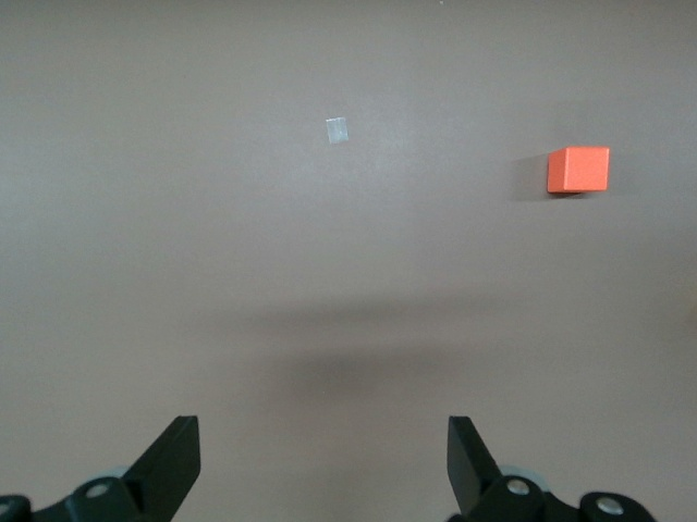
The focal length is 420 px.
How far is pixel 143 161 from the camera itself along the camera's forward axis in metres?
0.535

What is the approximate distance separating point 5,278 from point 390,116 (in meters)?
0.550

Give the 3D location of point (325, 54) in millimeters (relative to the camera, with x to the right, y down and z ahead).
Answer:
(-33, -258, 514)

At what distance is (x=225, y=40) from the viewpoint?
1.693 ft

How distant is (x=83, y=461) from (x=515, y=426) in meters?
0.597

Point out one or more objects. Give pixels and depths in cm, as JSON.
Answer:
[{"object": "orange cube", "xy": [577, 170], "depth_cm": 47.9}]

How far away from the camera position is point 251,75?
0.519 m

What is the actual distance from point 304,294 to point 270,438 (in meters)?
0.206

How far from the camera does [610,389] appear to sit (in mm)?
549

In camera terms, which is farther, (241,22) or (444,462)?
(444,462)

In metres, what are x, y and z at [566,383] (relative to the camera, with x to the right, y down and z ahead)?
(0.282, 0.154, 0.550)

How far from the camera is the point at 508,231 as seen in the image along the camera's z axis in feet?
1.741

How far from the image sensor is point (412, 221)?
0.533 m

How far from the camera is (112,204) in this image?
1.782ft

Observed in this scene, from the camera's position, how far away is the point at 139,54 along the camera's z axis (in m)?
0.521

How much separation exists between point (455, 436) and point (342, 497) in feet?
1.692

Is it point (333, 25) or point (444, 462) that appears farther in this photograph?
point (444, 462)
